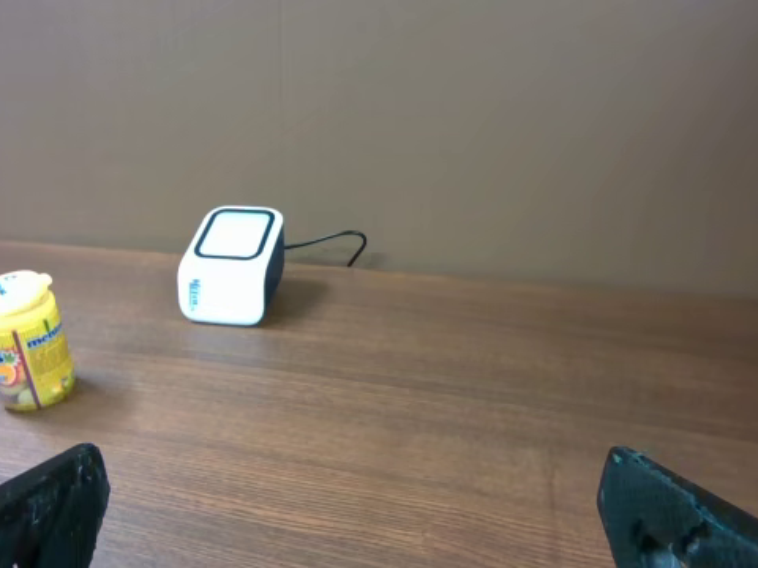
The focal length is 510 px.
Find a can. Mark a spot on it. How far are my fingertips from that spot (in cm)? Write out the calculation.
Where the fingertips would meet: pixel (352, 470), depth ≈ 9.5 cm
Can: pixel (13, 313), depth ≈ 36.2 cm
Forward = object depth − fingertip depth = 36.2 − 9.5 = 26.7 cm
Right of the fingertips ≈ -24.2 cm
Down from the fingertips ≈ -1.3 cm
Total distance = √(forward² + right² + down²) = √(26.7² + (-24.2)² + (-1.3)²) = 36.1 cm
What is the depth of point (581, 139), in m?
0.553
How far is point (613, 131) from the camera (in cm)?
54.4
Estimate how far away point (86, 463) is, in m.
0.088
